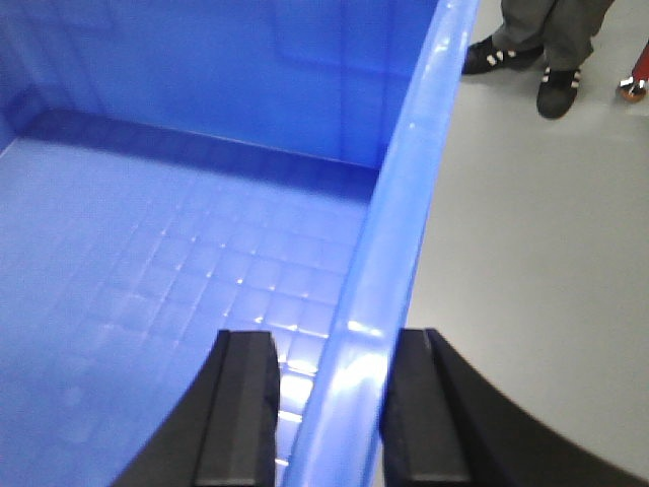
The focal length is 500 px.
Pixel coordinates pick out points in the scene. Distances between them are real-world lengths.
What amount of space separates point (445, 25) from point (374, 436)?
7.90 inches

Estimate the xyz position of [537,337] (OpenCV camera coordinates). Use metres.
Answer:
(0.431, 0.221, 1.009)

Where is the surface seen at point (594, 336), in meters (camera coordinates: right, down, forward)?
(0.546, 0.219, 1.013)

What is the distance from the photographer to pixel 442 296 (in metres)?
1.074

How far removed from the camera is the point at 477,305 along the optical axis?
1044 mm

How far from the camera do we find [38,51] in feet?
1.209

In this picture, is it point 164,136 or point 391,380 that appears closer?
point 391,380

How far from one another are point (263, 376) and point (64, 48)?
1.191 feet

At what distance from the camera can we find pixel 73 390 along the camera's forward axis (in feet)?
0.870

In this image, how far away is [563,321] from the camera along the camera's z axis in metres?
1.023

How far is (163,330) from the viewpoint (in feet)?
0.931

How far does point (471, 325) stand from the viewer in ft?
3.411

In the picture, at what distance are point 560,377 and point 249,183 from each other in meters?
0.920

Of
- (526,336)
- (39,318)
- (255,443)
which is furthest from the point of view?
(526,336)

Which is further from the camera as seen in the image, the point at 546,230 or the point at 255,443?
the point at 546,230

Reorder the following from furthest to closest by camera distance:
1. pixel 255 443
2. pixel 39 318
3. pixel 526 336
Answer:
pixel 526 336, pixel 39 318, pixel 255 443

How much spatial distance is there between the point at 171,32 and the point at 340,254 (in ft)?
0.605

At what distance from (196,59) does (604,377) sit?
1006 mm

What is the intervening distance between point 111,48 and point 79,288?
0.164m

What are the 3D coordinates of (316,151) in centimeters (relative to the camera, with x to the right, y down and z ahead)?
(-0.4, -5.0, 32.9)

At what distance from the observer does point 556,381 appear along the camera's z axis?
101.0 centimetres

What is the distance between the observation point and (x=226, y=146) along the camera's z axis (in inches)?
13.53

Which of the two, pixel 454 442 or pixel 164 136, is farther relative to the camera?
pixel 164 136
